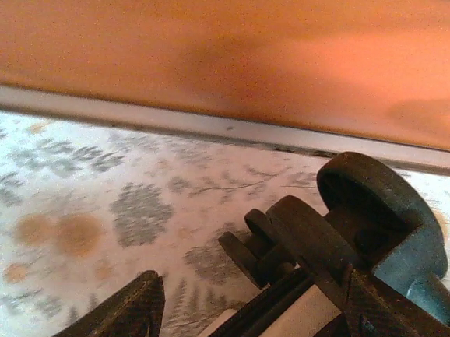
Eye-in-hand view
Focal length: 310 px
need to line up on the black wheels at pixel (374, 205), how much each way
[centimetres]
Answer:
Shift it 4.0 cm to the right and 1.9 cm up.
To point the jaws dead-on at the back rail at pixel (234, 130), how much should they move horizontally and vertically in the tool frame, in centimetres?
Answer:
The in-plane displacement from the gripper axis to the back rail at pixel (234, 130) amounts to 2.0 cm to the left and 2.6 cm down.
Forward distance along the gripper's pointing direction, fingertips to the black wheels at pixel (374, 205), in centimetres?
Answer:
That'd be 1.7 cm.
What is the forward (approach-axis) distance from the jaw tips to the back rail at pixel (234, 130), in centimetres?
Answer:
I'd say 24.7 cm.
